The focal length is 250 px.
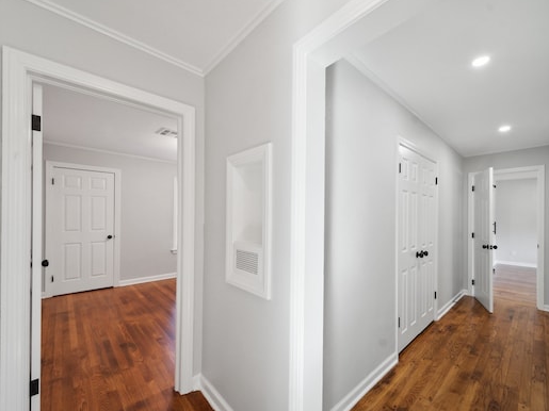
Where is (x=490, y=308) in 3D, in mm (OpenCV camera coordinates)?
(3129, 1487, 3192)

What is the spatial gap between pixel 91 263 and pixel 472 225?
6.70m

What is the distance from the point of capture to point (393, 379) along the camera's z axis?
1.95m

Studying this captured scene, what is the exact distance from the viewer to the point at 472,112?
99.9 inches

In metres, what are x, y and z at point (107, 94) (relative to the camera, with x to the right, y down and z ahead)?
(-1.08, -0.72, 1.75)

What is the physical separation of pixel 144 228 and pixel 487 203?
6165 millimetres

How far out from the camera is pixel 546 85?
6.35 feet

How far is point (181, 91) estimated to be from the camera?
2.03 metres

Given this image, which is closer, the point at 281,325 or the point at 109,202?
the point at 281,325

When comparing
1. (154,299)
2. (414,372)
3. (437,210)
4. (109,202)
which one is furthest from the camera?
(109,202)

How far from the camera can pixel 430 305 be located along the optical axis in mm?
2873

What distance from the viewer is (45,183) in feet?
14.1

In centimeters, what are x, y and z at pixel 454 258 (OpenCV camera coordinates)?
(292, 86, 365)

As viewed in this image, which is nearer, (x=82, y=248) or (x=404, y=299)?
(x=404, y=299)

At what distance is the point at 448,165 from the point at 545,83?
5.60 ft

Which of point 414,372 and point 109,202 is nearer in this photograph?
point 414,372

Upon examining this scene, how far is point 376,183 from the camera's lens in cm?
201

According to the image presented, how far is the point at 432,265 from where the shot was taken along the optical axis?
115 inches

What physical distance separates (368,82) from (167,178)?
187 inches

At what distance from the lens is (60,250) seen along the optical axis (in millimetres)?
4370

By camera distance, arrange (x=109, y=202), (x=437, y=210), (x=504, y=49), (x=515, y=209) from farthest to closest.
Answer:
(x=515, y=209)
(x=109, y=202)
(x=437, y=210)
(x=504, y=49)

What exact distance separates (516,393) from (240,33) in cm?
333

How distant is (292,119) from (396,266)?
1.76 meters
